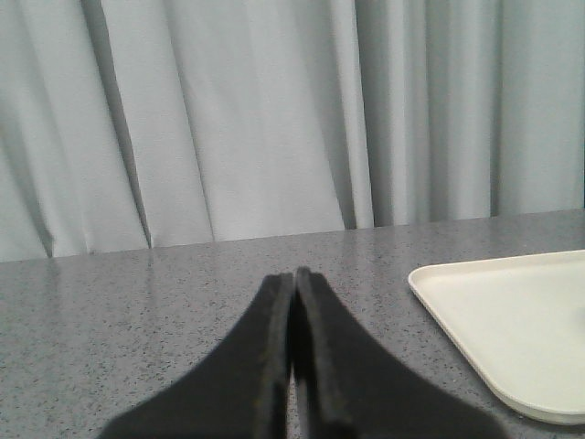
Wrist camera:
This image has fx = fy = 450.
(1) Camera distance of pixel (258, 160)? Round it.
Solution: 62 cm
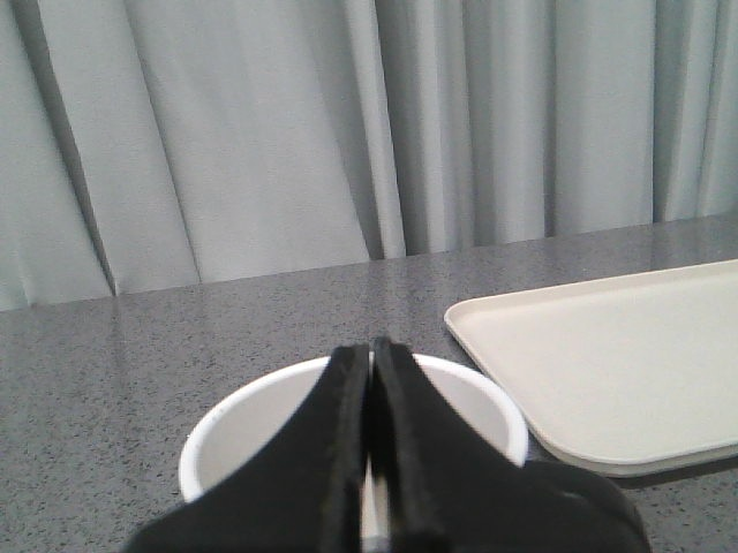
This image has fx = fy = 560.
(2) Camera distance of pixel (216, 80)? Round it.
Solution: 58 cm
